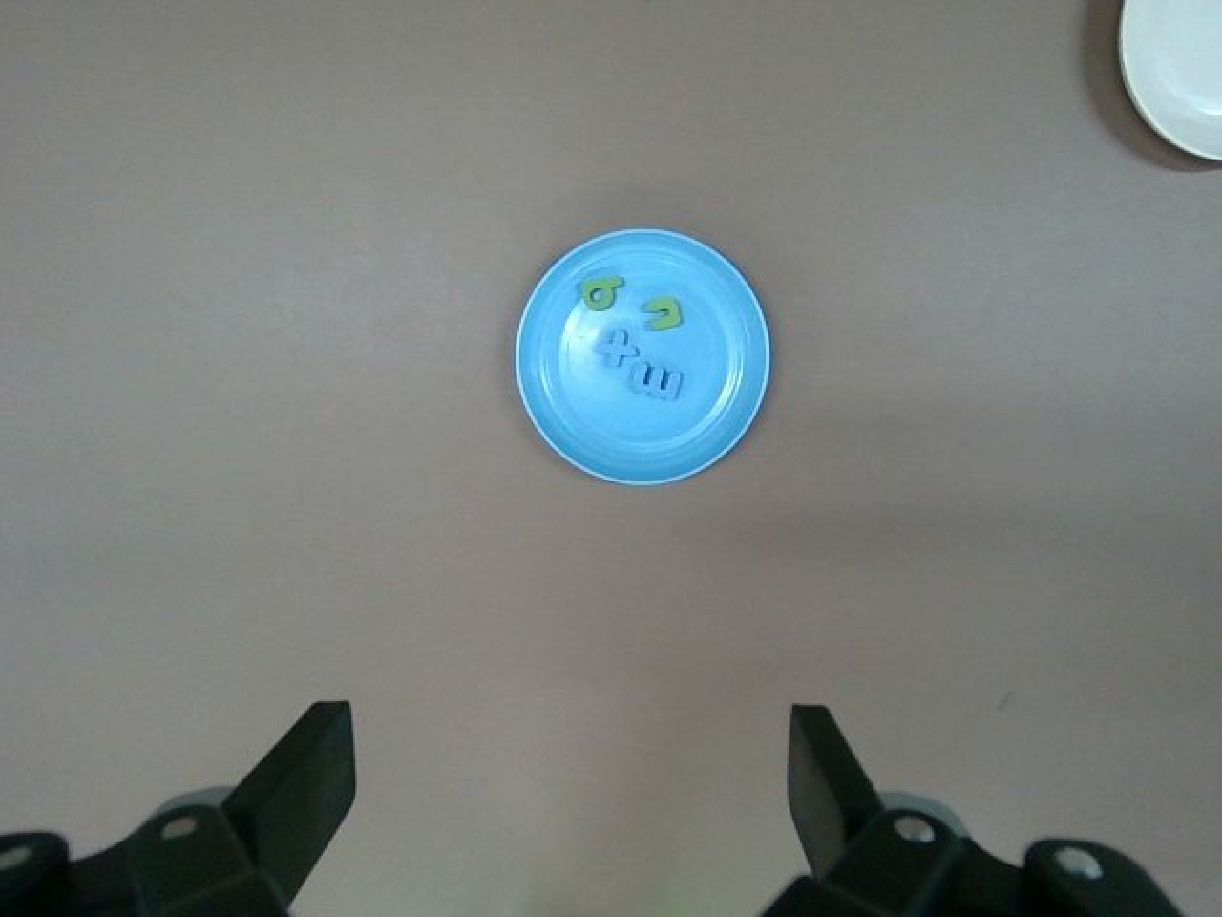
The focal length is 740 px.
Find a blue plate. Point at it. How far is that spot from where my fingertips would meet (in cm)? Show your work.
Where the fingertips would meet: pixel (570, 746), depth ≈ 16.4 cm
Blue plate: pixel (642, 333), depth ≈ 59.6 cm
Forward = object depth − fingertip depth = 59.6 − 16.4 = 43.2 cm
Right of the fingertips ≈ 3.1 cm
Down from the fingertips ≈ -16.9 cm
Total distance = √(forward² + right² + down²) = √(43.2² + 3.1² + (-16.9)²) = 46.5 cm
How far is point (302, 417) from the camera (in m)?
0.617
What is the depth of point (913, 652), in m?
0.642
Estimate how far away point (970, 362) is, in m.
0.602
